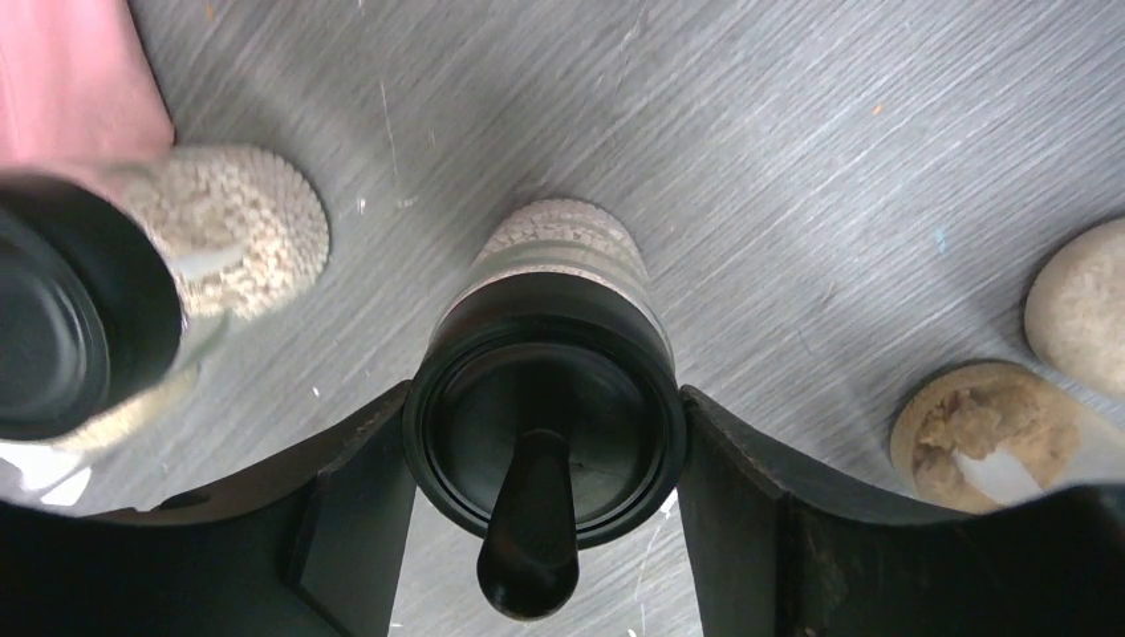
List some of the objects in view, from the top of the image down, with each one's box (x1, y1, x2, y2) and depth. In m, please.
pink cloth: [0, 0, 174, 166]; 0.195 m
glass jar: [0, 146, 329, 500]; 0.129 m
glass jar: [450, 199, 673, 360]; 0.164 m
glass jar: [890, 362, 1125, 514]; 0.190 m

